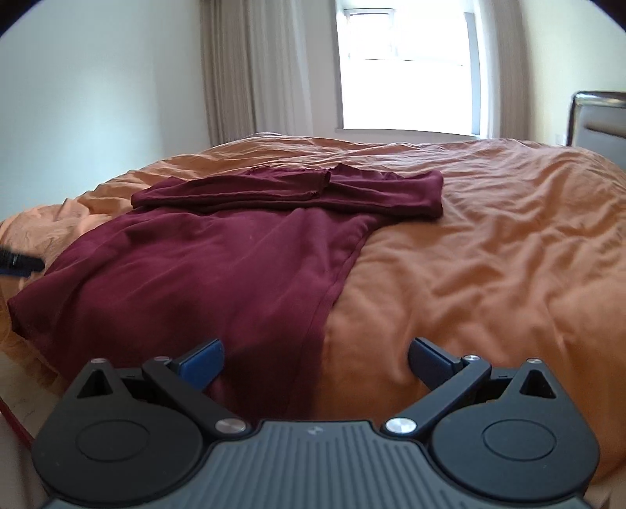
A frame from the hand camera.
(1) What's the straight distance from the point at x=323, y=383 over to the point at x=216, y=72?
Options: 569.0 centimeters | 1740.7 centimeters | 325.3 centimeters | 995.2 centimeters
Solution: 325.3 centimeters
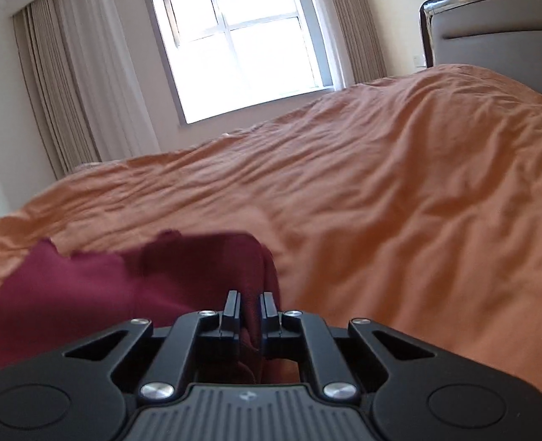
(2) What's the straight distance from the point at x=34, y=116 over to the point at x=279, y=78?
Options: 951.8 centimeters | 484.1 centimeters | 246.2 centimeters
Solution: 246.2 centimeters
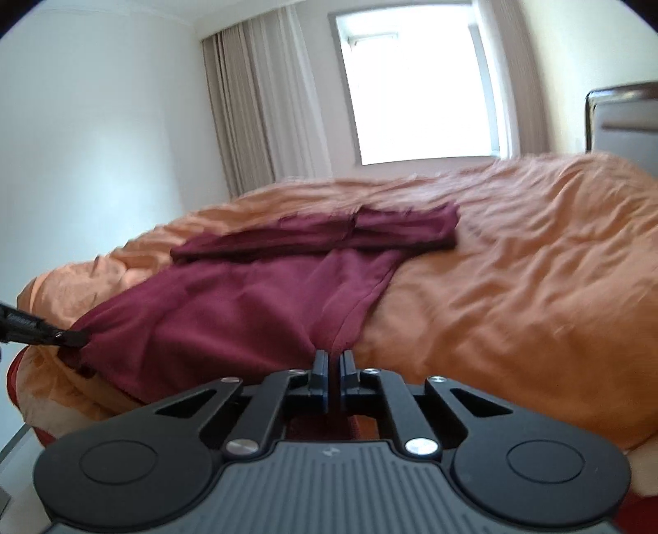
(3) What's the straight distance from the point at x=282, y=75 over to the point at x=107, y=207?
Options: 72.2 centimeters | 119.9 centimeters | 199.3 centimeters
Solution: 199.3 centimeters
